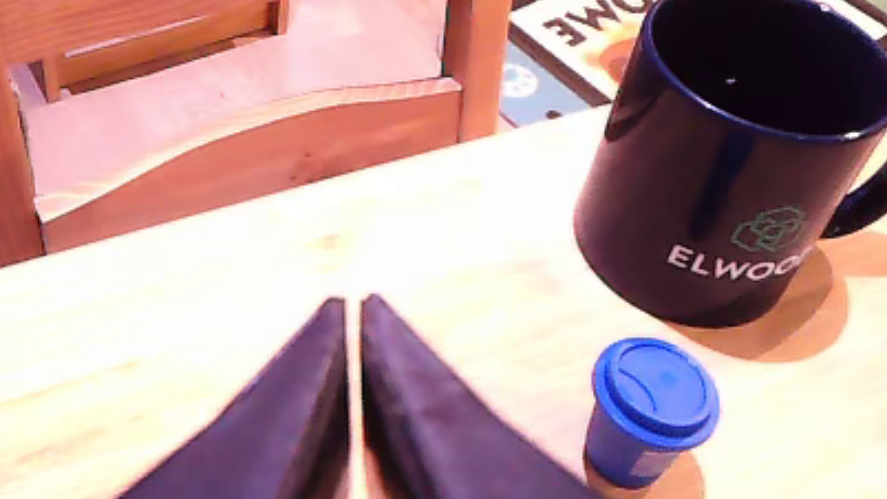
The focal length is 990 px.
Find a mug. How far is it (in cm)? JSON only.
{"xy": [738, 213], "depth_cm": 32.9}
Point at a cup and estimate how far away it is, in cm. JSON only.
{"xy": [654, 396], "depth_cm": 28.5}
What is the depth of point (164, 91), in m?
1.404
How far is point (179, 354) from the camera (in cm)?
33.5
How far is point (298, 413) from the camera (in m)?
0.094
